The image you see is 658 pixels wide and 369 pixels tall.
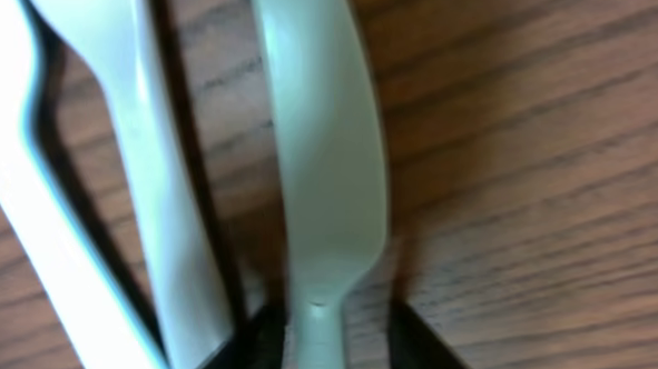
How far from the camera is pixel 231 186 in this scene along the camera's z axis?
0.266ft

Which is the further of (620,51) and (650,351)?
(650,351)

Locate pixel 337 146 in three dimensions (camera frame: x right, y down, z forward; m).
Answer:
(0.002, -0.008, 0.075)

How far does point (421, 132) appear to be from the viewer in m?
0.075

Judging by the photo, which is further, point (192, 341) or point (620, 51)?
point (192, 341)

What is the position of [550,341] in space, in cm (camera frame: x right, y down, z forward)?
(6.0, 4.3, 9.7)

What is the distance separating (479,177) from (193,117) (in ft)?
0.205

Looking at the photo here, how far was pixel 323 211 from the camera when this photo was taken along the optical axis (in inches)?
3.18

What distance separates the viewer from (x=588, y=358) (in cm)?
9.9

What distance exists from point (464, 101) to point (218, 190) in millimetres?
56

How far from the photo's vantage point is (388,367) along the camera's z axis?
0.336 ft

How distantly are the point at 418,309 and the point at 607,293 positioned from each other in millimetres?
48

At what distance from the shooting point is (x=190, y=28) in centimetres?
6.8

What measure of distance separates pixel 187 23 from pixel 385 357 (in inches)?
3.77

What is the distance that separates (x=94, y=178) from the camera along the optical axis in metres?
0.082

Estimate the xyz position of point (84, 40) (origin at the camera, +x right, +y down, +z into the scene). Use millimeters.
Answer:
(-46, -27, 67)

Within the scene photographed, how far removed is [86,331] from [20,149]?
0.171 feet

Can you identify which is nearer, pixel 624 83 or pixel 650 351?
pixel 624 83

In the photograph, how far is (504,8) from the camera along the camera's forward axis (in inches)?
2.57

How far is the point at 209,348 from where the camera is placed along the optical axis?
95 millimetres

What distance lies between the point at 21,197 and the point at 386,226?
0.083 m
